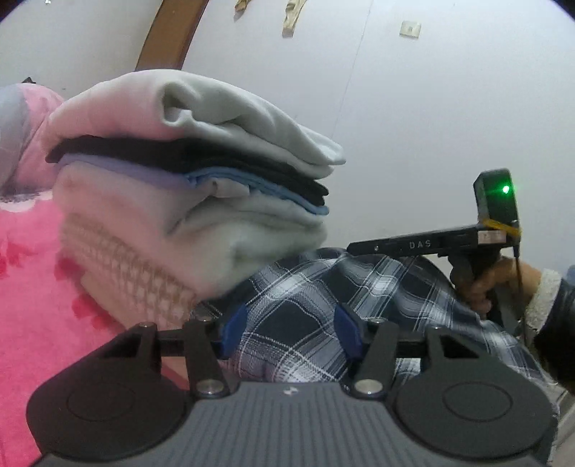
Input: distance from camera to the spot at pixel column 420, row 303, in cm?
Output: 19.2cm
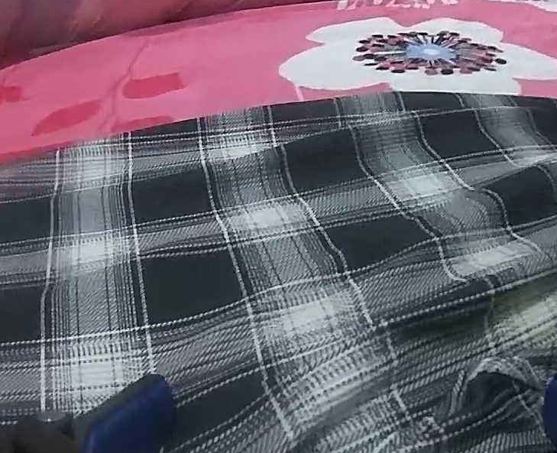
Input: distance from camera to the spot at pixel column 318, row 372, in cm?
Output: 14.4cm
